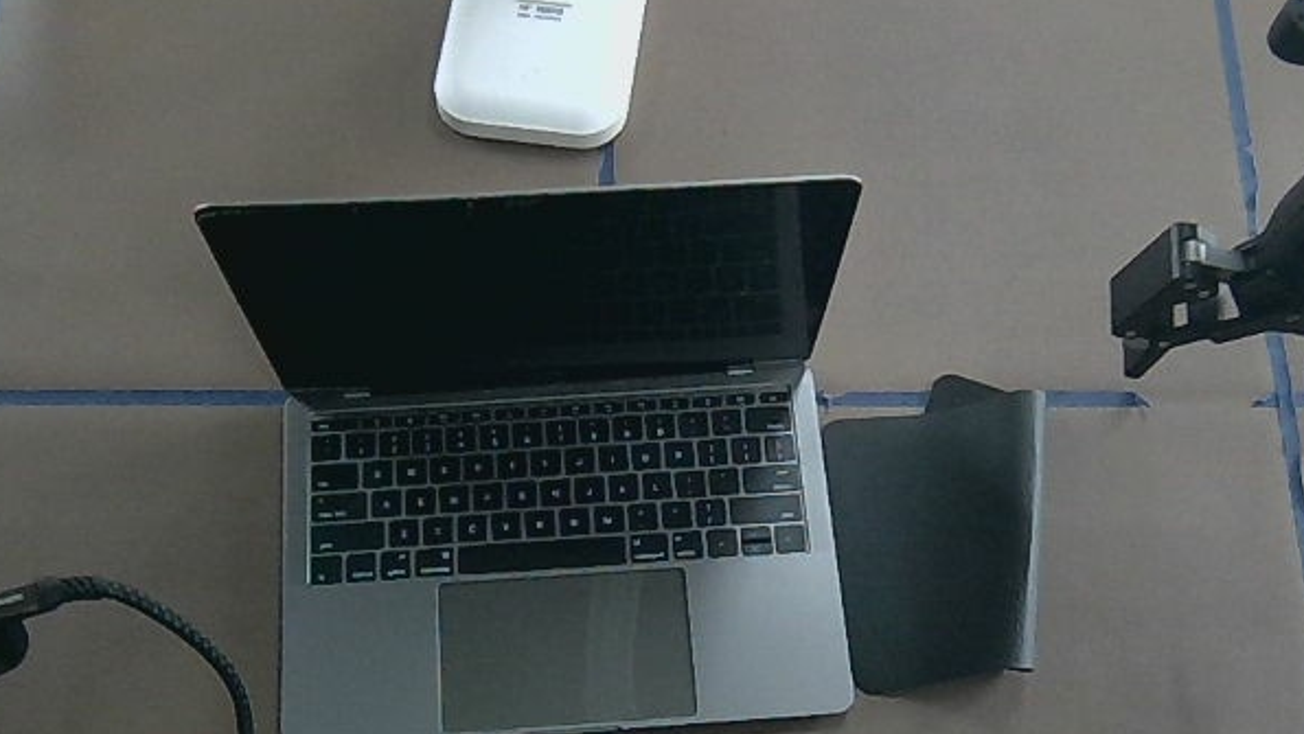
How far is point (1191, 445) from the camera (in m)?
0.892
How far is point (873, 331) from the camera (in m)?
0.916
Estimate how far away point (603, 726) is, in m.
0.821
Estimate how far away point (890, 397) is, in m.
0.900
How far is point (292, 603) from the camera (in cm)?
84.8
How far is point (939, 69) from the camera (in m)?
0.983
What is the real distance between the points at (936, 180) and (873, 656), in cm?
31.5
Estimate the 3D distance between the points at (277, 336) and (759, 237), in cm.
29.0
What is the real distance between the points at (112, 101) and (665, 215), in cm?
36.4
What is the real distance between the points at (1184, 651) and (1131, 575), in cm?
5.1
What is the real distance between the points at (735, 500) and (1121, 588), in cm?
22.1
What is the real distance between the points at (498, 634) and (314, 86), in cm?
39.5
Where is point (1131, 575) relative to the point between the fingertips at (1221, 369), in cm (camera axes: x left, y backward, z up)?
0.4, -12.2, -9.9
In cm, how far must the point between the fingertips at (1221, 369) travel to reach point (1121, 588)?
16.0
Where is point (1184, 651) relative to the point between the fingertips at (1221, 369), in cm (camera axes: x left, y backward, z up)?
-2.1, -11.0, -14.1
